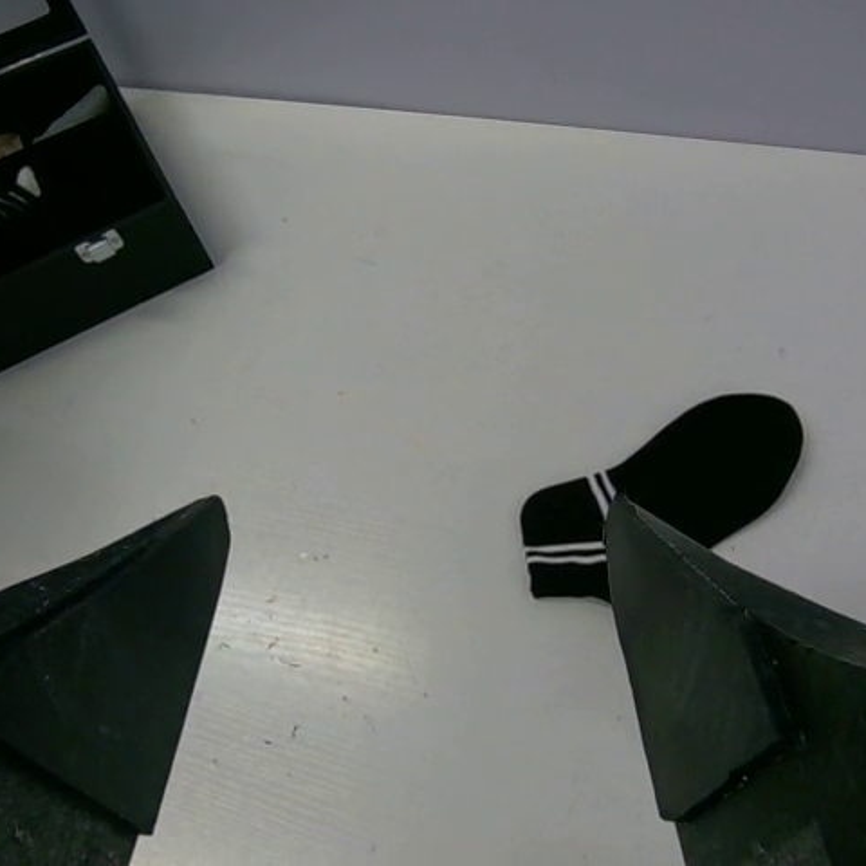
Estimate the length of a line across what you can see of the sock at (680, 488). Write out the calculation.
True size ≈ 19.4 cm
Edges: (528, 571), (800, 424)
Apparent size = sqrt((800 - 528)^2 + (571 - 424)^2) = 309 px
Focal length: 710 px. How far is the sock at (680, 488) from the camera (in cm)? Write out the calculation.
Depth = focal length * true size / apparent size = 710 * 19.4 / 309 = 44.6 cm
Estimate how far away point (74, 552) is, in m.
0.467
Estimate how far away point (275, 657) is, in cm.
42.1
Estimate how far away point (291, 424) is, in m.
0.496
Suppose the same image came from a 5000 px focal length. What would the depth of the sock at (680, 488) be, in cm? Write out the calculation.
Depth = focal length * true size / apparent size = 5000 * 19.4 / 309 = 313.9 cm
